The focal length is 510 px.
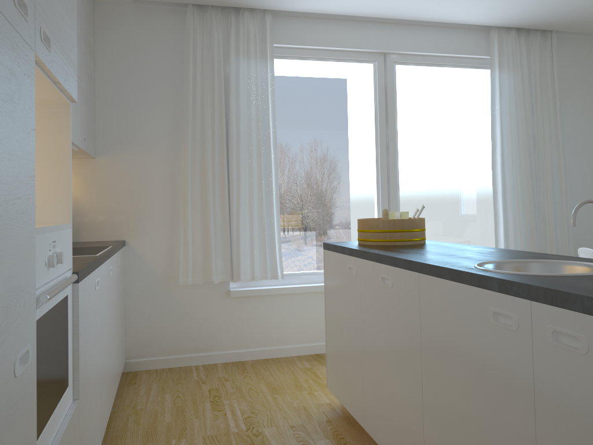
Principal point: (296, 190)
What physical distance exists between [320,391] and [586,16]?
3.70 metres

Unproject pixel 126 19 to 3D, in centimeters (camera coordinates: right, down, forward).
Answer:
(-127, -127, 381)

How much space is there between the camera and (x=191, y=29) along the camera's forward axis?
3.86 meters

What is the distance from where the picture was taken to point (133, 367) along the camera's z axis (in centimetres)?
372

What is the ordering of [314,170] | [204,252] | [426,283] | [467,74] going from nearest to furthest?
[426,283]
[204,252]
[314,170]
[467,74]

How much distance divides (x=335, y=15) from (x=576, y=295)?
138 inches

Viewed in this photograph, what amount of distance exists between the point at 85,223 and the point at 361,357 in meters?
2.27

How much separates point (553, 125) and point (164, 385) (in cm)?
390

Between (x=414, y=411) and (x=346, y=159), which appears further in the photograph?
(x=346, y=159)

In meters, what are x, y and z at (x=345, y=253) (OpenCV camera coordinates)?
(0.25, 0.33, 2.66)

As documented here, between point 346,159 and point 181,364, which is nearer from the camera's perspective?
point 181,364

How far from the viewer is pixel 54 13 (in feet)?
4.82

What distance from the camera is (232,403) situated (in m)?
3.06

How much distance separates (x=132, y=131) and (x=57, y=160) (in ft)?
6.78

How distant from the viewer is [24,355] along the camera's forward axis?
115 cm

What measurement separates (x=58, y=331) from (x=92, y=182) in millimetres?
2322

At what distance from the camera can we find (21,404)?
3.61 ft

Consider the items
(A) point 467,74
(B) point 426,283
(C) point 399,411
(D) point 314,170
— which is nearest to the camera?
(B) point 426,283

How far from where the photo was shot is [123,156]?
3772 millimetres

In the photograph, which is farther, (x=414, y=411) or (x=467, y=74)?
(x=467, y=74)

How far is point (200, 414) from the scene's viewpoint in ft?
9.56

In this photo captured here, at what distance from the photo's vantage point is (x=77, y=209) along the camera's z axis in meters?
3.68

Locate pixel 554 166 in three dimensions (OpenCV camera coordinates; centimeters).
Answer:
(232, -22, 460)
